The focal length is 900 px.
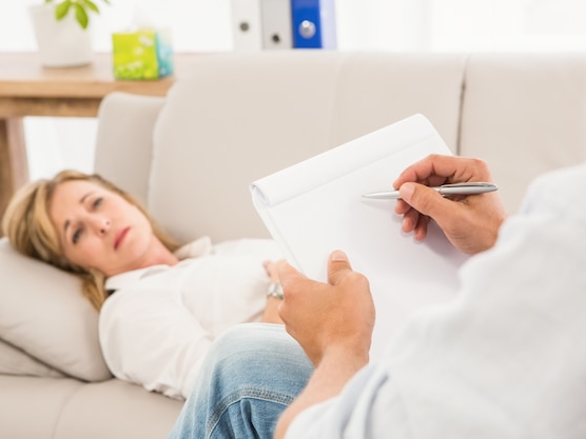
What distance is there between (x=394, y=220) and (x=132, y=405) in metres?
0.70

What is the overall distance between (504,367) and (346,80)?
1.38 metres

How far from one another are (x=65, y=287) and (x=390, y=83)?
776 mm

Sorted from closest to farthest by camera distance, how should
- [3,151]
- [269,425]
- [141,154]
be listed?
1. [269,425]
2. [141,154]
3. [3,151]

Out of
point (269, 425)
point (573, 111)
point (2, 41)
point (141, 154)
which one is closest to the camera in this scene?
point (269, 425)

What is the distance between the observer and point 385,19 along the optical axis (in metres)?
2.85

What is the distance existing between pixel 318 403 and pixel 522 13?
2.16m

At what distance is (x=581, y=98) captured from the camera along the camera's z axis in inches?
67.3

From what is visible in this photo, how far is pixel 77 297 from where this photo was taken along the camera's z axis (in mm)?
1777

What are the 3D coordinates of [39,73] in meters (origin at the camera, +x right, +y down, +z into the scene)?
(-0.71, -0.41, 2.54)

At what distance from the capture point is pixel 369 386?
65 cm

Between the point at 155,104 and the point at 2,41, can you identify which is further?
the point at 2,41

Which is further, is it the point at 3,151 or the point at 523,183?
the point at 3,151

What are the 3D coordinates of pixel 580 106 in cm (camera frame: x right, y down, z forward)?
(54, -21, 171)

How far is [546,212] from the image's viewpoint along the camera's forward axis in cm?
56

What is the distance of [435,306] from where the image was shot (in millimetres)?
616

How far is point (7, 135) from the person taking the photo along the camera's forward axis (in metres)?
2.72

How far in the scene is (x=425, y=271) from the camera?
3.68 feet

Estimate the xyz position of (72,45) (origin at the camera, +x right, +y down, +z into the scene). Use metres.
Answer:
(-0.64, -0.50, 2.60)

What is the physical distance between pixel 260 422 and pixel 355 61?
1031 millimetres

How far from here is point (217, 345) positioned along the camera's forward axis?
1.15 meters

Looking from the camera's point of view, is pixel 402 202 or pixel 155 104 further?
pixel 155 104

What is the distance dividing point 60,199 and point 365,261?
102cm
